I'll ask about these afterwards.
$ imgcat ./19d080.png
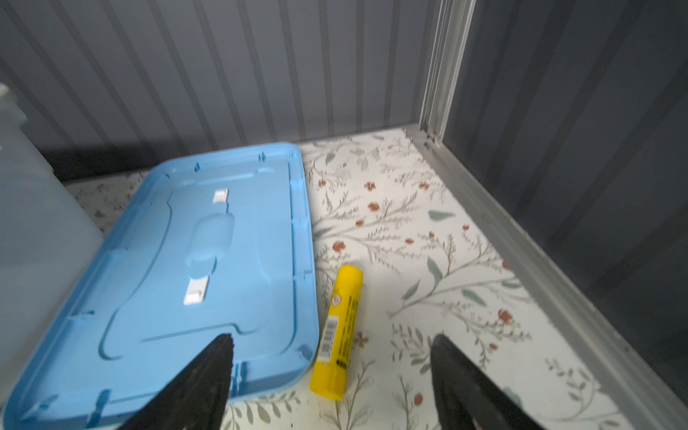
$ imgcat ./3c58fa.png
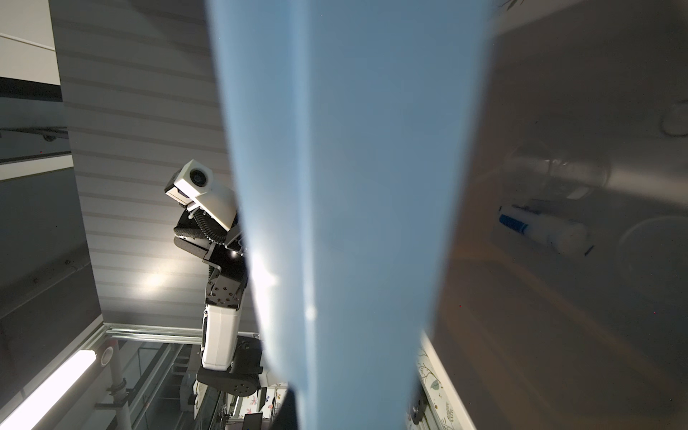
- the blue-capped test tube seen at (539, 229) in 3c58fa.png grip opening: 1 inch
